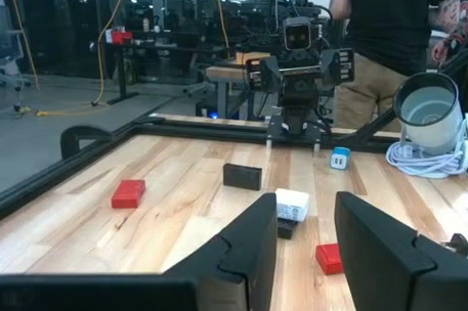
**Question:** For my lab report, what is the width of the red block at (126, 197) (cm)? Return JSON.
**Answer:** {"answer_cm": 3.7}

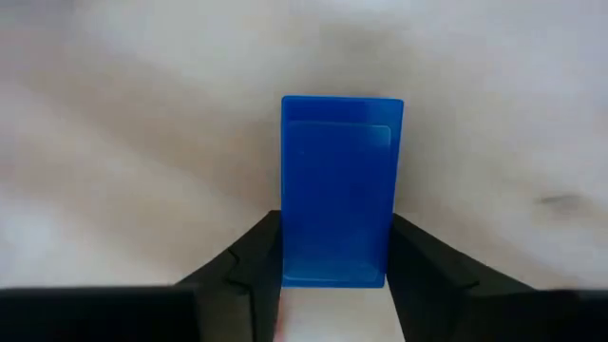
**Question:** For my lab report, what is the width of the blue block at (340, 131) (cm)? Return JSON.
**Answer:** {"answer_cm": 3.4}

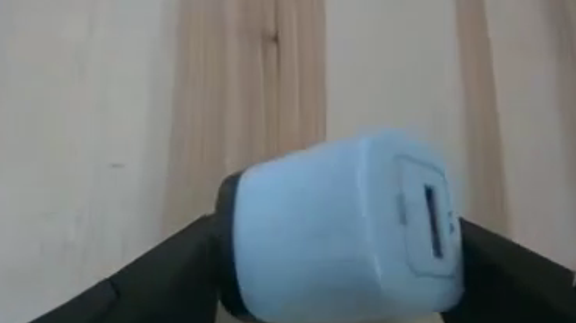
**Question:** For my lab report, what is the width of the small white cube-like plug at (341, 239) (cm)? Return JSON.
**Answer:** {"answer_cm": 2.9}

